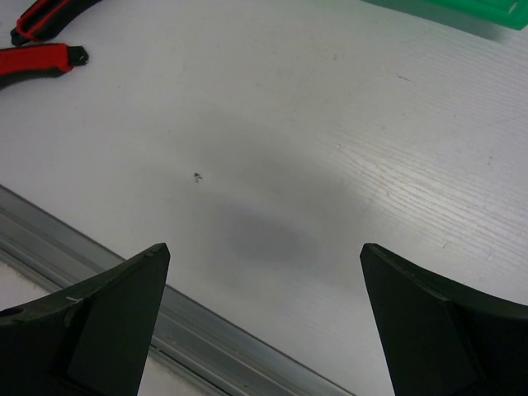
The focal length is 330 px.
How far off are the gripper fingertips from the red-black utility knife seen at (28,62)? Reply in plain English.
Measured from the fingertips, the red-black utility knife seen at (28,62) is 357 mm away.

